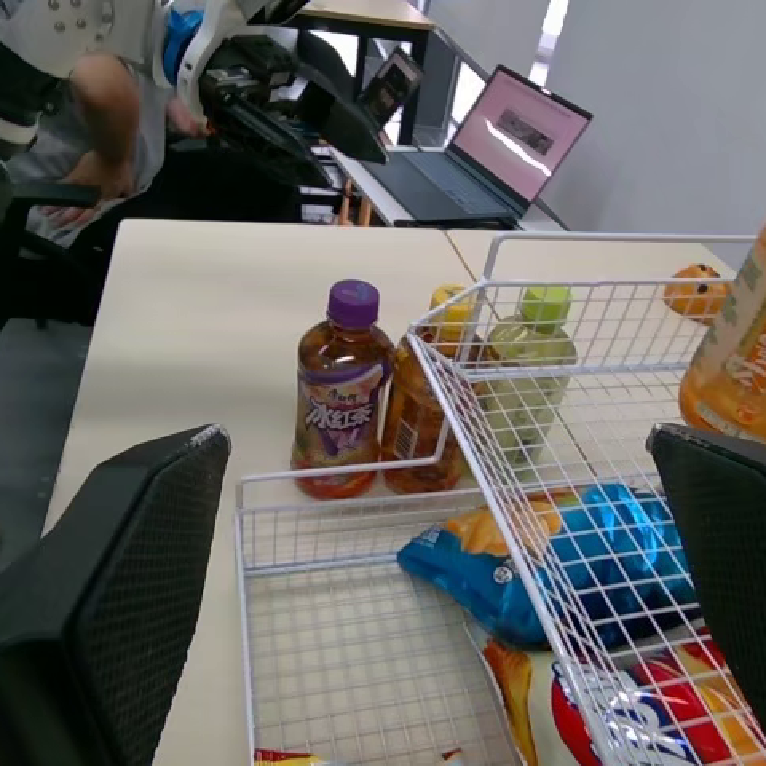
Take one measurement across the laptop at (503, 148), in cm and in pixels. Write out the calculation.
True span: about 35.2 cm
Opposite edges: (410, 214), (568, 102)
Apparent span = sqrt((568 - 410)^2 + (214 - 102)^2) = 194 px
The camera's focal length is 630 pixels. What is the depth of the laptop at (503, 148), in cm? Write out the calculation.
Depth = focal length * true span / apparent span = 630 * 35.2 / 194 = 114.3 cm
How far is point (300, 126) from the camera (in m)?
0.406
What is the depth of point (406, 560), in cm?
37.7
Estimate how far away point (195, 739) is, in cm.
29.8
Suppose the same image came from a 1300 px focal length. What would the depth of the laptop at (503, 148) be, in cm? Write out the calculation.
Depth = focal length * true span / apparent span = 1300 * 35.2 / 194 = 235.9 cm
